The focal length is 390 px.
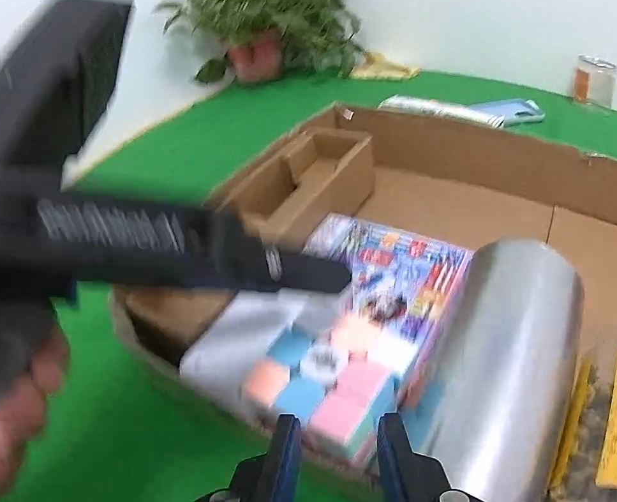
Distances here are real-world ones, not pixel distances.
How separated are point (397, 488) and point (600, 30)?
841 mm

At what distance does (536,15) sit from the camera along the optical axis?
59.3 centimetres

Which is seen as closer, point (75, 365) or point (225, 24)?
point (75, 365)

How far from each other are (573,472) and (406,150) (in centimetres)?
37.4

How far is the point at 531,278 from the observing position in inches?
8.02

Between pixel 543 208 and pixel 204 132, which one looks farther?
pixel 204 132

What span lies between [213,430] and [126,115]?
84.4cm

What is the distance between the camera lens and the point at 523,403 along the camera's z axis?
0.155 meters

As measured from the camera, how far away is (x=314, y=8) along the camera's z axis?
81.7cm

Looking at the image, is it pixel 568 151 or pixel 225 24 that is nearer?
pixel 568 151

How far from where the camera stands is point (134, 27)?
771 millimetres

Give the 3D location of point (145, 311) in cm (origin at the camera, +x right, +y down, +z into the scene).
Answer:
(-11.5, 3.9, 26.1)

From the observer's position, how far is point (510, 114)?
58.4 centimetres

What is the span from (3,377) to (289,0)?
920mm

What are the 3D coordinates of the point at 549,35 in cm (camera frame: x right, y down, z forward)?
(45.5, -45.9, 60.0)

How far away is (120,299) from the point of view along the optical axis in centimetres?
27.7

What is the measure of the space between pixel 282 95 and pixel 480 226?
0.629m

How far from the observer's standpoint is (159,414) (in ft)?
0.905

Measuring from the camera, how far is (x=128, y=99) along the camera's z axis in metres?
0.843

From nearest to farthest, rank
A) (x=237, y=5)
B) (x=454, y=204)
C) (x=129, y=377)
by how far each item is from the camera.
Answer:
(x=129, y=377), (x=454, y=204), (x=237, y=5)

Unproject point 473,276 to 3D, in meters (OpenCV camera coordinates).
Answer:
(0.099, 0.013, 0.225)

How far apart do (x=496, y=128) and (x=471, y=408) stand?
315mm

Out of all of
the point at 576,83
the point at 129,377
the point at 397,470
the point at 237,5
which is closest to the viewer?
the point at 397,470
